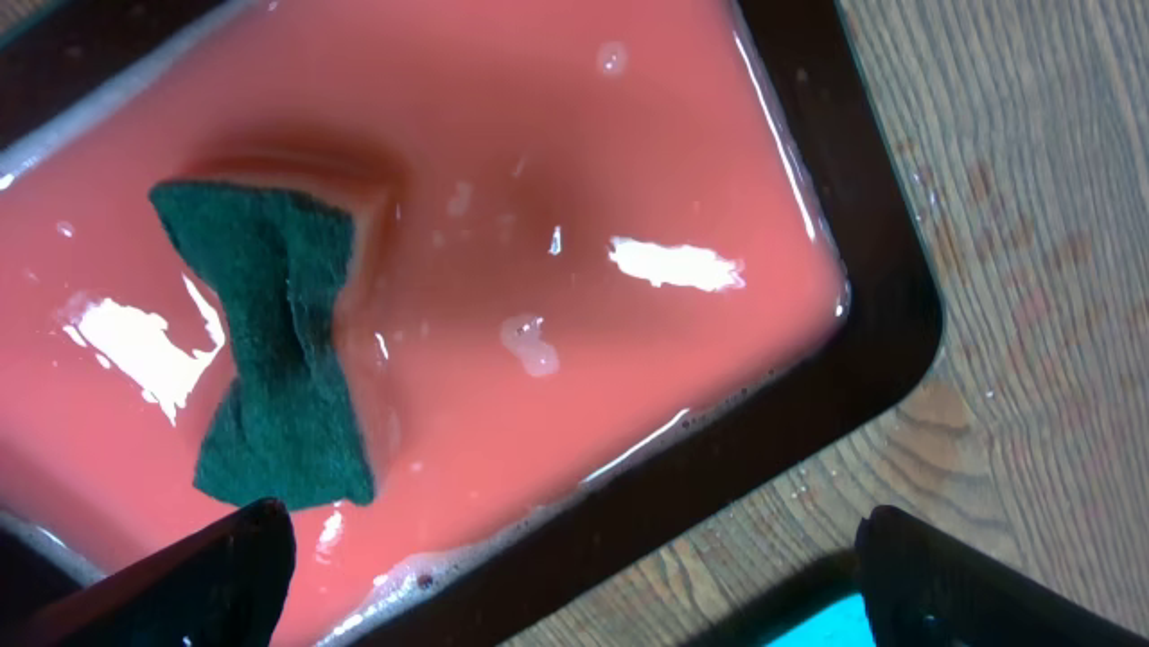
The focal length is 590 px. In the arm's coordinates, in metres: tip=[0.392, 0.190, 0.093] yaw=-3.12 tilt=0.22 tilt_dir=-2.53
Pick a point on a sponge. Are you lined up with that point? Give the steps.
Sponge: pixel (261, 239)
Spot straight below the gripper: (519, 337)
Error right in the picture ≈ -0.063 m
Error up in the picture ≈ 0.036 m
Picture right, in the arm's axes = (cos(yaw), sin(yaw)) = (cos(-3.12), sin(-3.12)) = (-1.000, -0.022)
Picture up, in the arm's axes = (-sin(yaw), cos(yaw)) = (0.022, -1.000)
Move = error right × picture right + error up × picture up = -0.063 × (-1.000, -0.022) + 0.036 × (0.022, -1.000) = (0.064, -0.035) m
New position = tip + move = (0.392, 0.190) + (0.064, -0.035) = (0.456, 0.155) m
Distance to move = √(0.064² + (-0.035)²) = 0.073 m
Lined up (within 0.02 m)? 0.073 ≥ 0.02, so no
